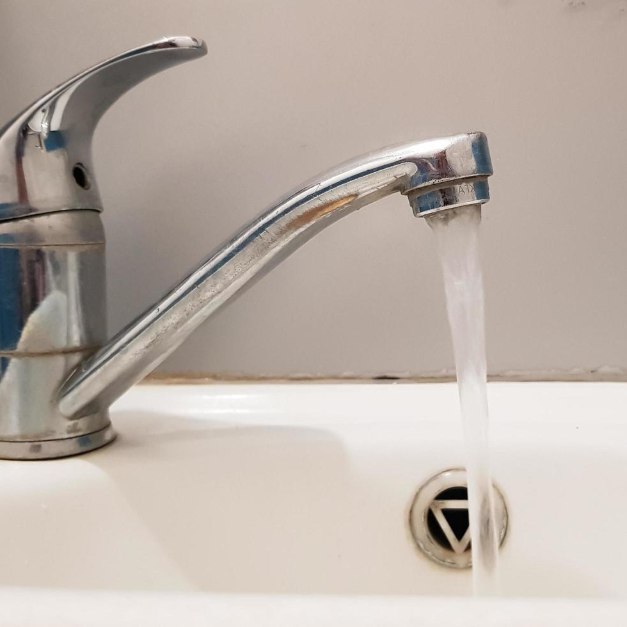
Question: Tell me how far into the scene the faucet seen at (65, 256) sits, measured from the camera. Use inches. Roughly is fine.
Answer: 11 inches

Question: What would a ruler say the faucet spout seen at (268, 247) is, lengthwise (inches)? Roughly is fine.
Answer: 6 inches

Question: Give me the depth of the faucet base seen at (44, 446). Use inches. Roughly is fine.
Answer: 11 inches

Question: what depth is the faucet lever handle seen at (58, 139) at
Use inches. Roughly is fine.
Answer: 11 inches

